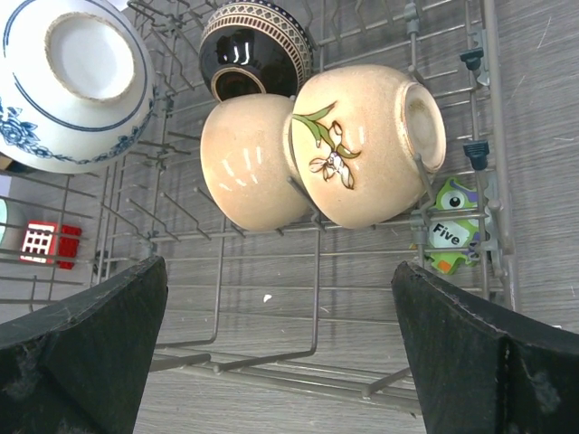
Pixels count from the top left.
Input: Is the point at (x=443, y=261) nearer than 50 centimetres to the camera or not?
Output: yes
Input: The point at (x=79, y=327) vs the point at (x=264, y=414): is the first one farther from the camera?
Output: no
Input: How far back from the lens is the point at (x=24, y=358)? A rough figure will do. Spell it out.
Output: seven centimetres
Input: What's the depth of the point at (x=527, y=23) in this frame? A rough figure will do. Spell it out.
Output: thirty-three centimetres
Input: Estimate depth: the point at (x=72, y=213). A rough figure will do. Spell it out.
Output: fifty-nine centimetres
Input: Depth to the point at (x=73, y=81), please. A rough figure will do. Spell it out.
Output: twenty-one centimetres
